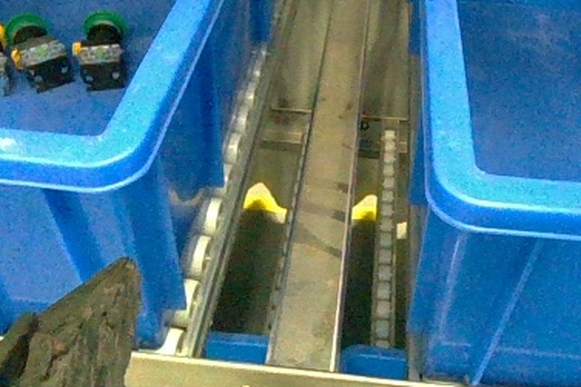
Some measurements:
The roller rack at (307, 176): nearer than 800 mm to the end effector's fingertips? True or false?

true

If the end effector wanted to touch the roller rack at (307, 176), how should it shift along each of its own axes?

left 29 mm, down 170 mm and forward 305 mm

